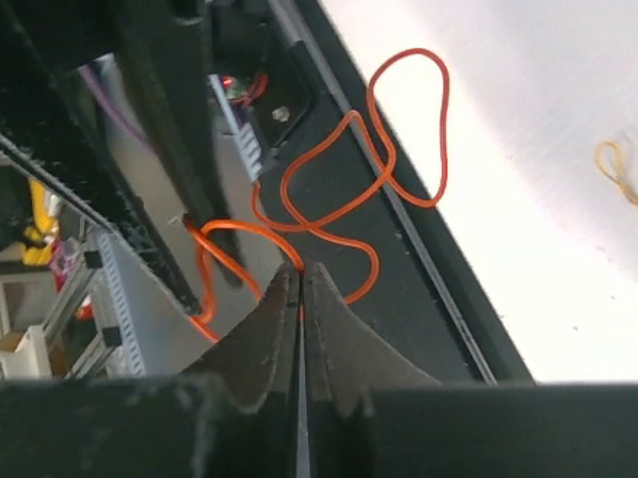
**Question:** What's the distance between the spot at pixel [162, 314] and the spot at pixel [324, 35] (meters)? Roughly is fine.
**Answer:** about 0.40 m

**Question:** What's the distance between the spot at pixel [625, 148] and the spot at pixel [542, 21] (meters)? Roughly is fine.
**Answer:** about 0.09 m

**Question:** What's the distance between the spot at pixel [80, 461] and the spot at pixel [416, 217] (meters)? Roughly is fine.
**Answer:** about 0.40 m

**Question:** Next: the spot at pixel [324, 35] or the spot at pixel [80, 461], which is closer to the camera?
**Answer:** the spot at pixel [80, 461]

**Question:** Is the spot at pixel [162, 314] nearer to the camera than the spot at pixel [291, 336], or the other way round?
**Answer:** the spot at pixel [291, 336]

**Question:** Need to know if the spot at pixel [416, 217] is further from the camera than the spot at pixel [625, 148].
**Answer:** yes

**Question:** Estimate depth: the spot at pixel [542, 21]. Use meters. Roughly is fine.
**Answer:** about 0.34 m

